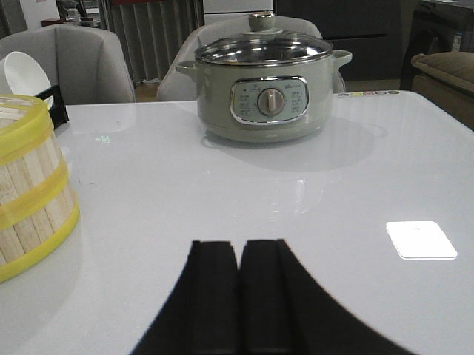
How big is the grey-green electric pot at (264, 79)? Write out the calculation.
Physical size: about 25.2 cm
Opposite edges: (196, 50), (328, 115)
Size in pixels = sqrt((328 - 196)^2 + (115 - 50)^2) = 147 px
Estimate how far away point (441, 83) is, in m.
1.377
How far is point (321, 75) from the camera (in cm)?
57.1
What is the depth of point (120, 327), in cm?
30.6
